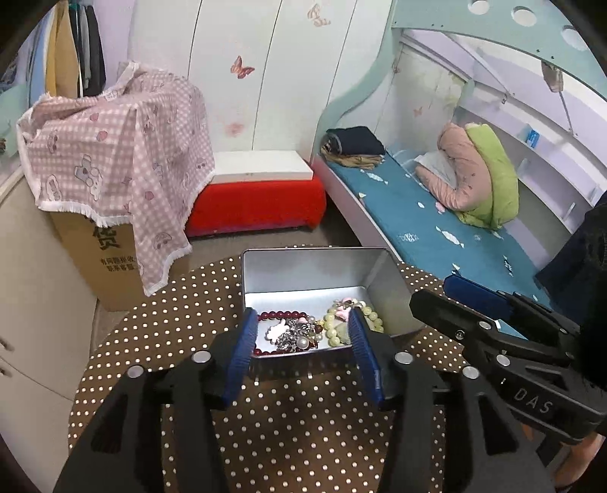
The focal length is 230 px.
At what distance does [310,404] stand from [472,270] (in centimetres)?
95.2

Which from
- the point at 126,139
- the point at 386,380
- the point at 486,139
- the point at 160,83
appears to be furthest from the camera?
the point at 486,139

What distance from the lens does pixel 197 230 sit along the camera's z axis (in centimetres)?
112.0

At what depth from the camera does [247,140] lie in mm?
1209

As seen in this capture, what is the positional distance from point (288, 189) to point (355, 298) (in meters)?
0.968

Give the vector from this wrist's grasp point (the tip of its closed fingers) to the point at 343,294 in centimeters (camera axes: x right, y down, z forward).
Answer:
(4.4, 1.1, 12.5)

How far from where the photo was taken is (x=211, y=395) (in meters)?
0.060

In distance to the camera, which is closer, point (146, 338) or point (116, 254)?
point (146, 338)

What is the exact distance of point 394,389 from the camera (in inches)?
2.46

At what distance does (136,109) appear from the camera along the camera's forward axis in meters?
0.355

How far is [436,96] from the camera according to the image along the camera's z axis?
124.3 centimetres

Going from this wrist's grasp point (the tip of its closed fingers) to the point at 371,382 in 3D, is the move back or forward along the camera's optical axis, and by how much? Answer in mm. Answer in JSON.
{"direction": "back", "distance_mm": 60}

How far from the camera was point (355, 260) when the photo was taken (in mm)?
228

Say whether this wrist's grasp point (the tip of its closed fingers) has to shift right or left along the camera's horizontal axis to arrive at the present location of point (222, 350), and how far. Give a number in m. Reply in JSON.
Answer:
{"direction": "left", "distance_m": 0.030}

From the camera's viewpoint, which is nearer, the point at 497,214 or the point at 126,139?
the point at 126,139

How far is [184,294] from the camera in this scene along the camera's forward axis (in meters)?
0.221

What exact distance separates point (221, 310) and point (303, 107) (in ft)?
4.260

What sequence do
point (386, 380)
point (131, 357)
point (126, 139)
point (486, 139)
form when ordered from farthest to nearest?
point (486, 139)
point (126, 139)
point (131, 357)
point (386, 380)

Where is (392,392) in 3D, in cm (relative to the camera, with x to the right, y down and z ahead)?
(2.8, 4.4, 6.2)

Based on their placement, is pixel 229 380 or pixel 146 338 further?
pixel 146 338

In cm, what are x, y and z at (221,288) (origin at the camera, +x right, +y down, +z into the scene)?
(-8.7, 3.7, 23.6)

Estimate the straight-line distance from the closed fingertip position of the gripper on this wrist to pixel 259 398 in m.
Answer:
0.101

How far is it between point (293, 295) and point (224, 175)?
37.12 inches

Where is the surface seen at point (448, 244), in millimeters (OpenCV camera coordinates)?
(642, -44, 902)

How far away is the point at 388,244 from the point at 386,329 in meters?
0.678

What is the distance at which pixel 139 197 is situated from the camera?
45.8cm

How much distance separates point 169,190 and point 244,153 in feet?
2.359
